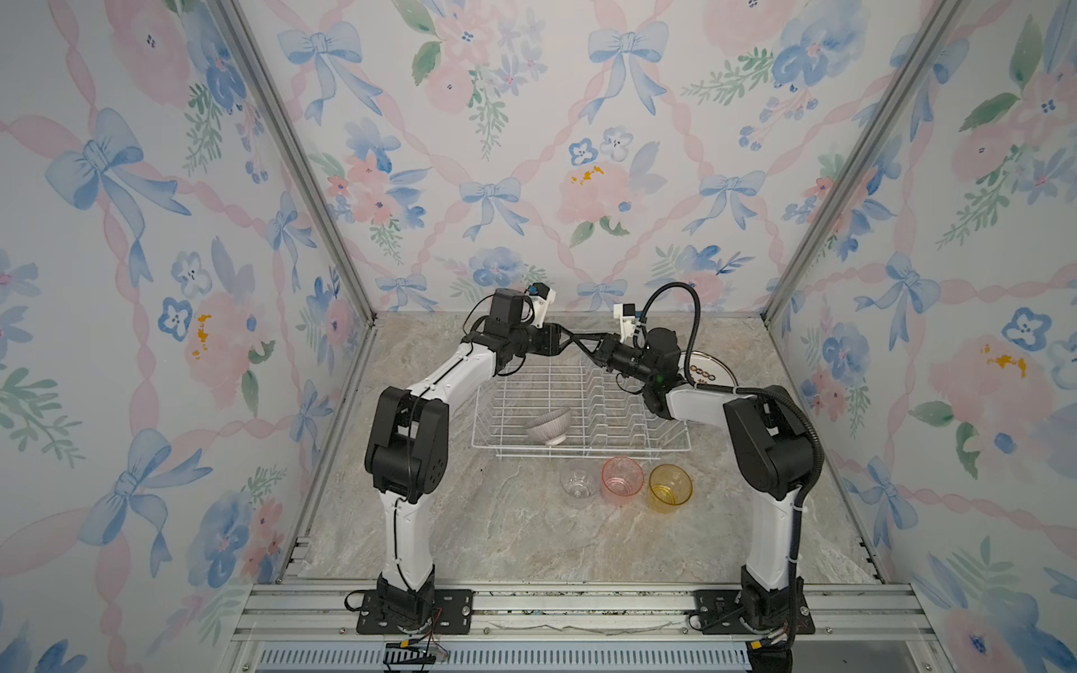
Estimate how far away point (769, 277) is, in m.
1.164
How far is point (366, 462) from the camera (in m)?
0.551
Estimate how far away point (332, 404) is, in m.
1.082
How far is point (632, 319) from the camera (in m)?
0.881
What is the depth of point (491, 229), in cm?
105.2
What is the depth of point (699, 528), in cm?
85.5
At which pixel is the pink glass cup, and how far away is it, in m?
(621, 482), 0.906 m
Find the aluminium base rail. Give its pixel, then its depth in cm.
(515, 629), 74.2 cm
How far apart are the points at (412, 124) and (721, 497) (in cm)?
102.0
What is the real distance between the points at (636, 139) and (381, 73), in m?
0.521
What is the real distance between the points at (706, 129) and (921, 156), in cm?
38.6
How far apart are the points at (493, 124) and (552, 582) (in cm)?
92.3
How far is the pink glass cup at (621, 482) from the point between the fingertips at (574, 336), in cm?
33.2
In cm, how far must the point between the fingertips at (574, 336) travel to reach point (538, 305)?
11.1
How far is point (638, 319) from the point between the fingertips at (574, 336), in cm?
14.2
